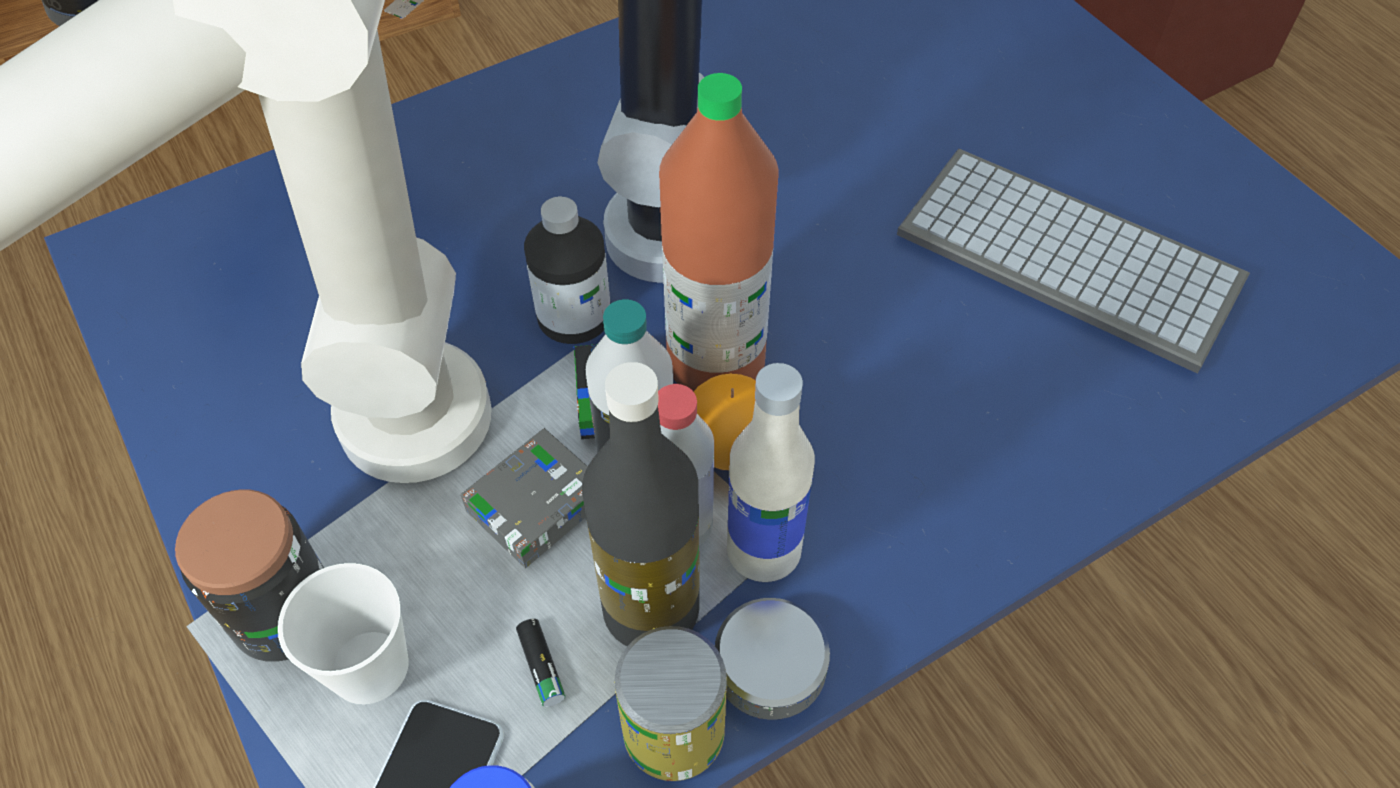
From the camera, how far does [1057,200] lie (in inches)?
45.03

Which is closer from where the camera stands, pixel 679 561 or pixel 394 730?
pixel 679 561

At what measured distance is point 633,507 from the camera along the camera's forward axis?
28.79 inches

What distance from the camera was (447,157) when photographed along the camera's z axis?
1204mm

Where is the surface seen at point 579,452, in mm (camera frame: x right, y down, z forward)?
(-102, 50, 999)

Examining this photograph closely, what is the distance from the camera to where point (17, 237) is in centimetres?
66.0

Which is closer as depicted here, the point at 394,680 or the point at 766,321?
the point at 394,680

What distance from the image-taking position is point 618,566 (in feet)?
2.57

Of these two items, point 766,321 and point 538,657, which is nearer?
point 538,657

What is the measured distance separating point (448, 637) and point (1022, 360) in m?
0.55

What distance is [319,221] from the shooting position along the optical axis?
761 millimetres

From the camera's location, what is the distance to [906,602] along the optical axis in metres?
0.92

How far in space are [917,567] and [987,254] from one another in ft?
1.08

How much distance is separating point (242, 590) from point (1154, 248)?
84.8 centimetres

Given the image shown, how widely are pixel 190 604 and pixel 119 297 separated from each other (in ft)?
1.12

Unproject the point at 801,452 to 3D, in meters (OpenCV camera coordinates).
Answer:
(0.070, 0.040, 0.807)

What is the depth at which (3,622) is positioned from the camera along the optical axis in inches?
69.22
